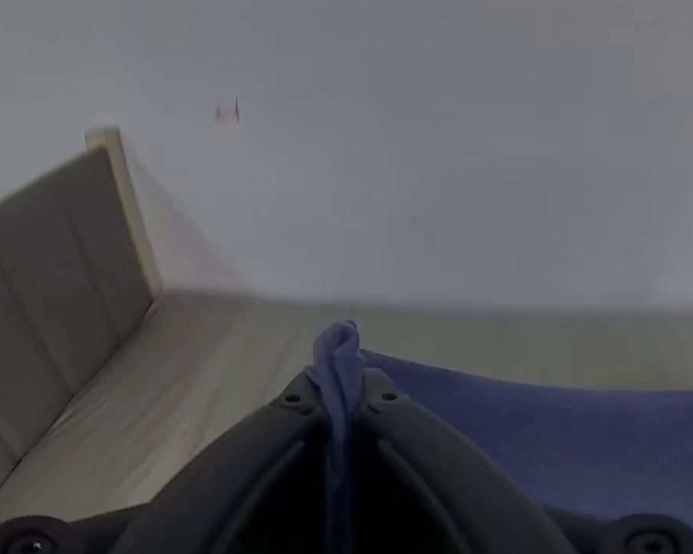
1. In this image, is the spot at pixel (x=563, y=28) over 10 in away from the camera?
yes
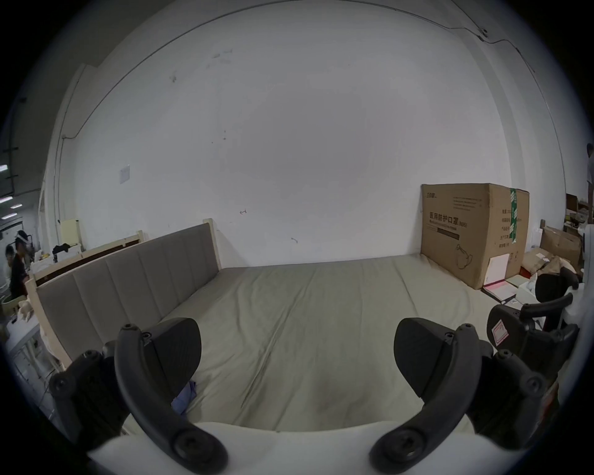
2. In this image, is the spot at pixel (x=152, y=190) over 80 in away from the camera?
no
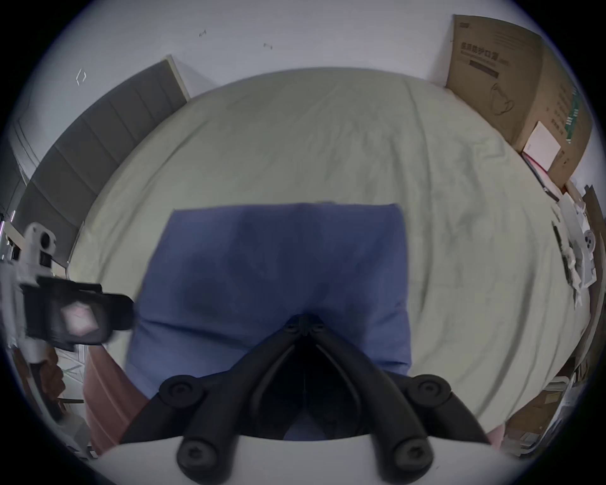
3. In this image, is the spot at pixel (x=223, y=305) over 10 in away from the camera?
no
